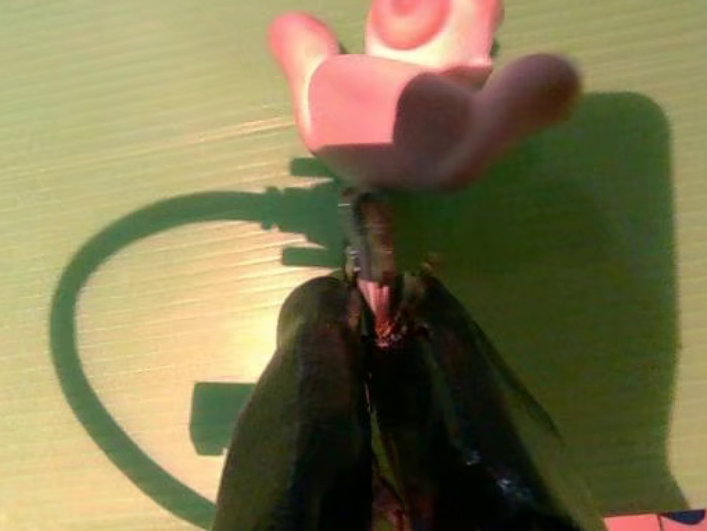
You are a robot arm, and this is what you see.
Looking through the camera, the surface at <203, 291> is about 11.6 cm away.
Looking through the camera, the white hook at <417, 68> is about 9.3 cm away.
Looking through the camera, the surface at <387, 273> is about 8.9 cm away.
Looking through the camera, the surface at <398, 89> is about 9.1 cm away.
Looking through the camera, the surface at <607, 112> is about 11.3 cm away.
